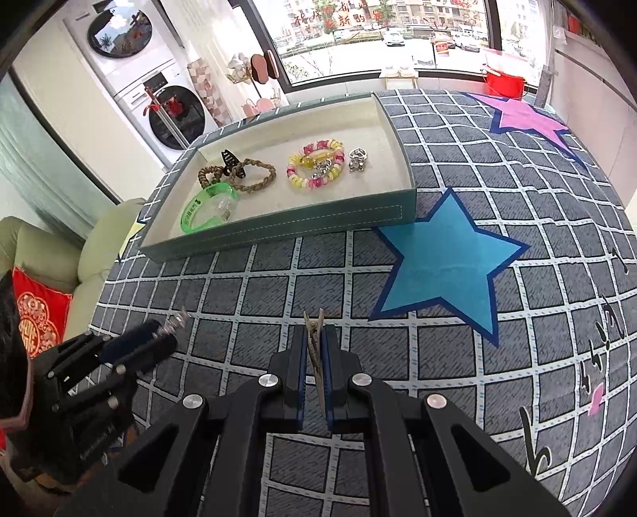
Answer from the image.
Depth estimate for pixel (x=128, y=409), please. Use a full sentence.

The camera sees pixel (x=128, y=409) at a depth of 3.7 inches.

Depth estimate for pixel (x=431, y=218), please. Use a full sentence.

The camera sees pixel (x=431, y=218) at a depth of 6.9 inches.

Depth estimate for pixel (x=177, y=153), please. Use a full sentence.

The camera sees pixel (x=177, y=153) at a depth of 50.2 inches.

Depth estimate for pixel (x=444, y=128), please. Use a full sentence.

The camera sees pixel (x=444, y=128) at a depth of 9.0 inches.

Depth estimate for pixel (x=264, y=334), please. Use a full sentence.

The camera sees pixel (x=264, y=334) at a depth of 6.7 inches.

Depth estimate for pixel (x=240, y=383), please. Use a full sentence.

The camera sees pixel (x=240, y=383) at a depth of 6.1 inches.

